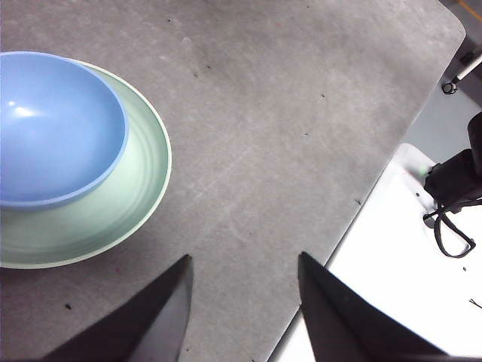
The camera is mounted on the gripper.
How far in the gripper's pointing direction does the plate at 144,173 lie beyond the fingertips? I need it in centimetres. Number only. 18.0
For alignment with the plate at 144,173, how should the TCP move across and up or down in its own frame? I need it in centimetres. 9.1 to the left, 2.8 down
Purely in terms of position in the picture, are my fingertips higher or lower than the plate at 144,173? lower
